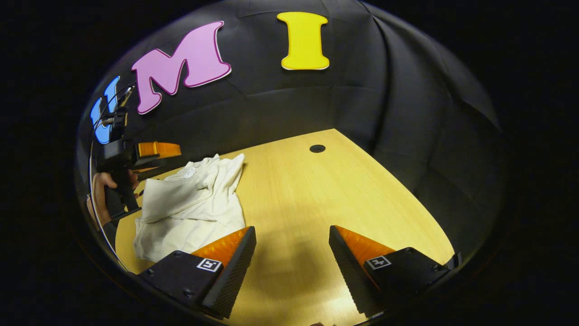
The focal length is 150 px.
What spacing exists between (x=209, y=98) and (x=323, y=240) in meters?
0.528

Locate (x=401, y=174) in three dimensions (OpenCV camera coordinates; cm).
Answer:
(53.1, 3.9, 54.6)

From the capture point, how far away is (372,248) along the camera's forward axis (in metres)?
0.084

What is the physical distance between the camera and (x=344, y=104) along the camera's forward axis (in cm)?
51.9

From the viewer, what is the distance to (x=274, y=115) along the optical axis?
19.23 inches

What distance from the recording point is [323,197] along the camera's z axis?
1.034ft

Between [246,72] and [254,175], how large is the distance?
364mm

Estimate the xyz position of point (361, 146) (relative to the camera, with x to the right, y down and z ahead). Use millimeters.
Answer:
(342, -109, 633)

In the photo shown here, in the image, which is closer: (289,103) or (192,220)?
(192,220)

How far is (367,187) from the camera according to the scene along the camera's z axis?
311 millimetres

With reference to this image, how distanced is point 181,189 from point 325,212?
1.474 feet

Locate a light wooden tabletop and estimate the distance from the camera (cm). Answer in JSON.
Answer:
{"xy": [325, 194], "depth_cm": 31.9}

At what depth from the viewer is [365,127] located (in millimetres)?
570

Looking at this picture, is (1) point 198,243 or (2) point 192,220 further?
(2) point 192,220

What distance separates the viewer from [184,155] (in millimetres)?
503

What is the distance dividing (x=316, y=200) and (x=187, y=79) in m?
0.538

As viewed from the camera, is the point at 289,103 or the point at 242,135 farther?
the point at 242,135

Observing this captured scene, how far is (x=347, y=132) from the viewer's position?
23.95 inches
